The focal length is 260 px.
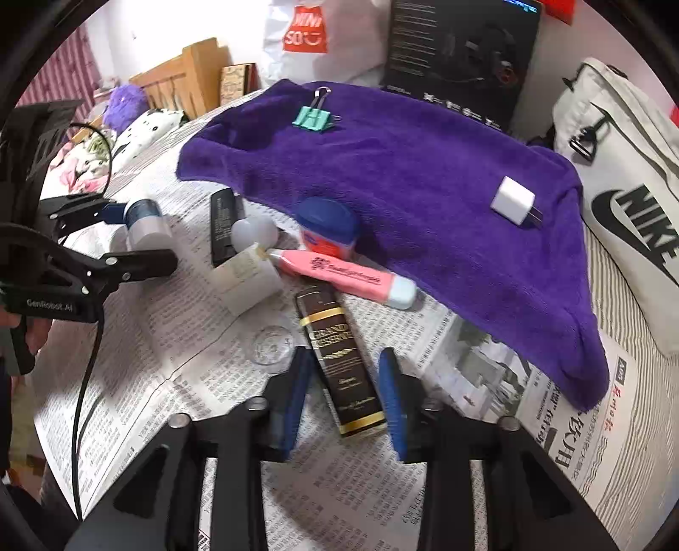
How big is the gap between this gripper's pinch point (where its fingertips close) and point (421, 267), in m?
0.063

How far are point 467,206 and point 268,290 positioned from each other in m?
0.158

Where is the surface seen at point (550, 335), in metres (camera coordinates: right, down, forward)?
(0.106, 0.024, 0.103)

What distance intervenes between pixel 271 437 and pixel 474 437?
5.9cm

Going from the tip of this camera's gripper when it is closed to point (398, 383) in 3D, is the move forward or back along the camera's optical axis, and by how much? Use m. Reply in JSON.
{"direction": "back", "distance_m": 0.042}

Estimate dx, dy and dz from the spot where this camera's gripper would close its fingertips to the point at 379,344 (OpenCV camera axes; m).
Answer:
(0.017, -0.008, 0.002)

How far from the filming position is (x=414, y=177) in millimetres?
199

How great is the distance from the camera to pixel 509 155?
0.686 ft

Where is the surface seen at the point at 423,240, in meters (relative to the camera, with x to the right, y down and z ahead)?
(0.039, -0.024, 0.124)

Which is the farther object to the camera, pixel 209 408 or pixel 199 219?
pixel 199 219

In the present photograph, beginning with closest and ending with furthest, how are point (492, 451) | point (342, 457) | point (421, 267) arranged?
point (492, 451) → point (342, 457) → point (421, 267)

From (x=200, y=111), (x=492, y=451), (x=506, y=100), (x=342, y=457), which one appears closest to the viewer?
(x=492, y=451)

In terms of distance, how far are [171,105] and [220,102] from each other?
55.1 centimetres

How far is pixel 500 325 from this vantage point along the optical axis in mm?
123

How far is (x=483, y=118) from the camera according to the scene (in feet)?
0.898

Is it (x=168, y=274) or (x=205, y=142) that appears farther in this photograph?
(x=205, y=142)

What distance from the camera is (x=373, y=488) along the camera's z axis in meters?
0.092

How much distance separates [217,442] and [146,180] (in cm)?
30.3

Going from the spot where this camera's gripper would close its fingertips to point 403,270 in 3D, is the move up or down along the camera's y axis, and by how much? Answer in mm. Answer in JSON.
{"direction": "up", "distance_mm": 47}

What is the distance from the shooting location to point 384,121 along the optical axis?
257mm

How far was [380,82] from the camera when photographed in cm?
33.1

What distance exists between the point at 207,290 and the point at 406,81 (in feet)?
1.304

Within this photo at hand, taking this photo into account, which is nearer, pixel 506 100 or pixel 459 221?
pixel 459 221

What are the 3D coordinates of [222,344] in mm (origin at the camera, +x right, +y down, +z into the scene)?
(-66, 30, 128)

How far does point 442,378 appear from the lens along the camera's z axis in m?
0.122

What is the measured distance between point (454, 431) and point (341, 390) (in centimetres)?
5.8

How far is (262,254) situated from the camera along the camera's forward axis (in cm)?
12.6
